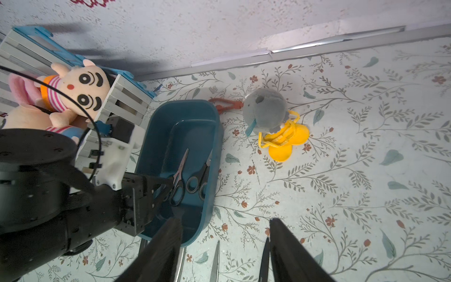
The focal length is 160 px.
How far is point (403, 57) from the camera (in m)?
0.279
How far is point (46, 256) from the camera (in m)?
0.154
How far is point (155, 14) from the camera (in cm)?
35.7
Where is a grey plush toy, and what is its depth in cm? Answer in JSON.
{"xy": [265, 109], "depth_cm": 25.7}
